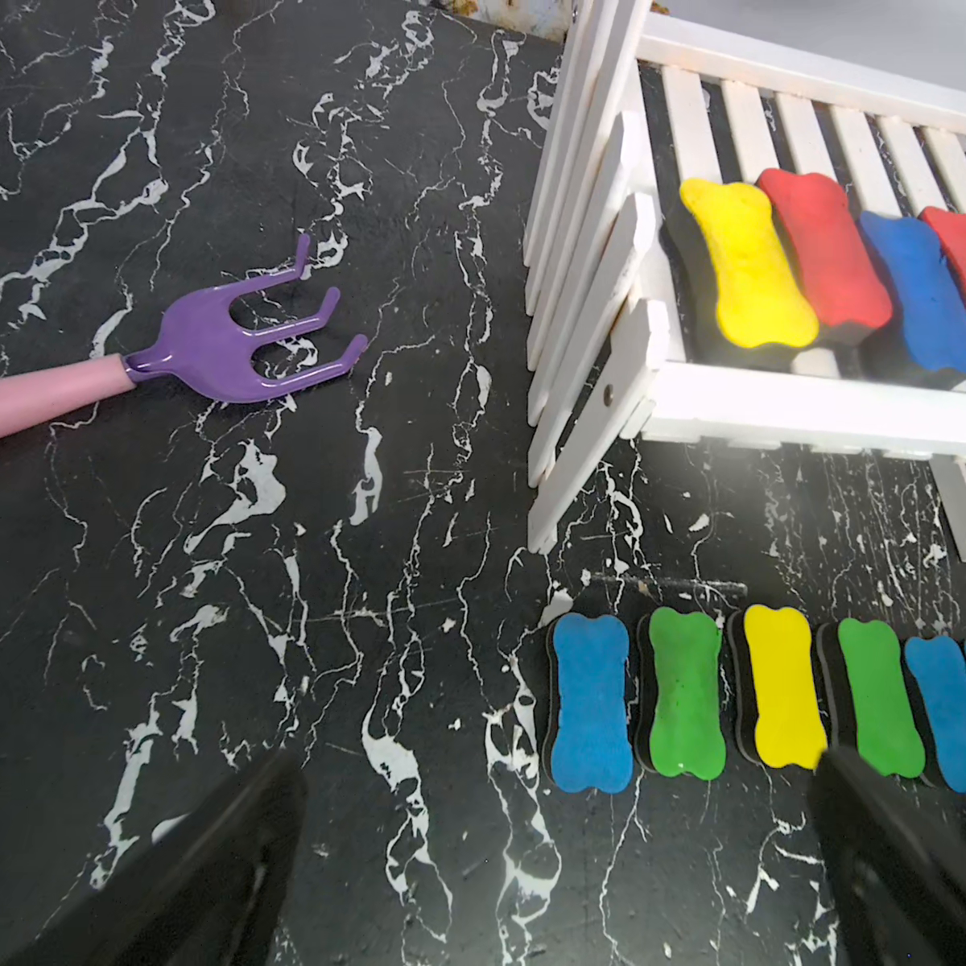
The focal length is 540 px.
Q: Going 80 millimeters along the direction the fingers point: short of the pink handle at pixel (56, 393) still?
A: Yes
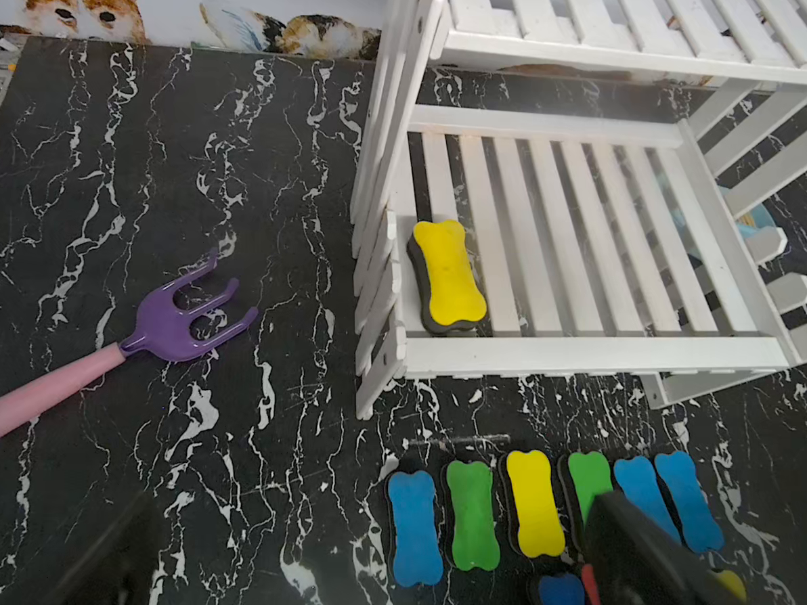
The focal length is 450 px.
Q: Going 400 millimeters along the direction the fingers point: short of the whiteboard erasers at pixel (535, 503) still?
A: No
